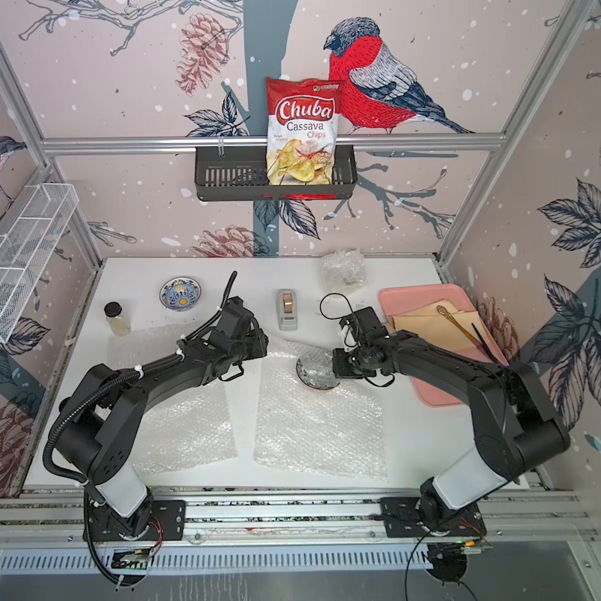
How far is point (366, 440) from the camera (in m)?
0.85
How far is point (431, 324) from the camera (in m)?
1.05
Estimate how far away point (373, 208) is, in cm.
114.1
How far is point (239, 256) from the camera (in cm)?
126.9
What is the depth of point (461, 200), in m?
1.10
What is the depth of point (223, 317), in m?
0.71
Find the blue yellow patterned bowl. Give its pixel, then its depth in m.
(178, 293), 1.118 m
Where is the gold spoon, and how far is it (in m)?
(440, 308), 1.083 m
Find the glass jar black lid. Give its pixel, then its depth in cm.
(120, 326), 101.3 cm
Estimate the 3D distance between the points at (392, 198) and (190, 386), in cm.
85.7
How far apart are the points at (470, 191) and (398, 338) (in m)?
0.66
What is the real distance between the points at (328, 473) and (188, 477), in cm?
31.1
